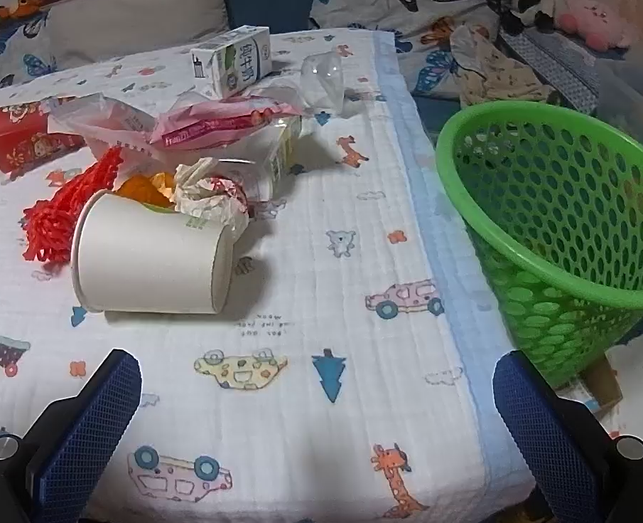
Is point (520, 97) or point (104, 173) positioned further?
point (520, 97)

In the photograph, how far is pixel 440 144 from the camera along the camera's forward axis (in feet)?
1.144

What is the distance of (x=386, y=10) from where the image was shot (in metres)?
1.128

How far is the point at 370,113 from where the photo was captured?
1.407ft

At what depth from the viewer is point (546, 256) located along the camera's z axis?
20.02 inches

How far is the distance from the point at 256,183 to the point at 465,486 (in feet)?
0.802

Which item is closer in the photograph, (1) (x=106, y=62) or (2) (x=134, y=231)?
(2) (x=134, y=231)

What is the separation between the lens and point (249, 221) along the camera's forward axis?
0.288 meters

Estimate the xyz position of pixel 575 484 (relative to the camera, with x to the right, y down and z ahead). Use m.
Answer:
(0.049, 0.044, 0.066)

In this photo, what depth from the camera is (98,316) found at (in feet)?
0.849

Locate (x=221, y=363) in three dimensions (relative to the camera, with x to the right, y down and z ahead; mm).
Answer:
(-55, 57, 234)

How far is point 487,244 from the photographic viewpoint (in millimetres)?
292

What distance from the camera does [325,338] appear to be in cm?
24.4

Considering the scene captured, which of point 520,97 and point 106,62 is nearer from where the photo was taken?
point 106,62

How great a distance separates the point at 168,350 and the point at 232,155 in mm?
147

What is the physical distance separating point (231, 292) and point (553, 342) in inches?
9.84

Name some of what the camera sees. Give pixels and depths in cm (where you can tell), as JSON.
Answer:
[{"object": "milk carton", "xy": [232, 60], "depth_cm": 45.7}, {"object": "red mesh net", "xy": [65, 213]}, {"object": "white paper cup", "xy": [154, 263], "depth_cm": 22.4}, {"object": "green basket", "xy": [570, 235], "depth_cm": 47.2}, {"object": "pink wrapper", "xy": [214, 126], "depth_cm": 29.0}, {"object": "crumpled tissue", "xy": [211, 196], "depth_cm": 28.0}]
